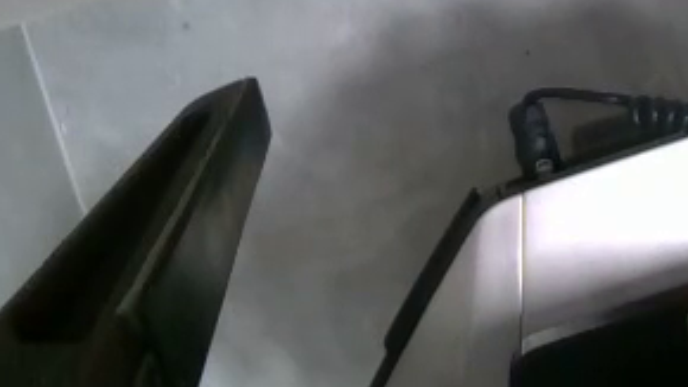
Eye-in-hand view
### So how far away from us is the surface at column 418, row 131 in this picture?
~69.9 centimetres

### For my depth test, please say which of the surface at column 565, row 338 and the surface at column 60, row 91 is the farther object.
the surface at column 60, row 91

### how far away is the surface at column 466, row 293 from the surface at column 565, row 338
~7.4 centimetres

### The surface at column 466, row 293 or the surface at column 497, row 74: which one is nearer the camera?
the surface at column 466, row 293

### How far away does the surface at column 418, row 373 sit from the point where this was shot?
~50.8 centimetres

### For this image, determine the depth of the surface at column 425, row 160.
~70.2 centimetres

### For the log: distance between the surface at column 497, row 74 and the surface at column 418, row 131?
~8.7 centimetres

